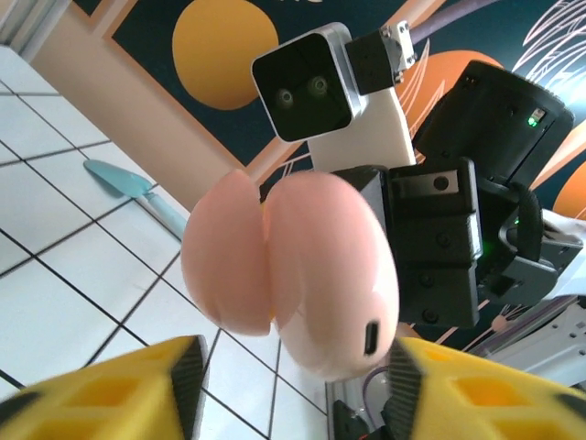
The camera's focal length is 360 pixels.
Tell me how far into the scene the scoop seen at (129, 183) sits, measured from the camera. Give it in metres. 0.497 m.
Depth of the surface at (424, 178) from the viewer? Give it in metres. 0.153 m.
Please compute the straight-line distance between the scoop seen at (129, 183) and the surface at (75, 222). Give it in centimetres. 11.3 cm.
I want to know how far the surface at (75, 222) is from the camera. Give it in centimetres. 39.8 cm.
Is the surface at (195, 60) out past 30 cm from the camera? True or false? True.
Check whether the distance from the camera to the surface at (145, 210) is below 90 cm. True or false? True.
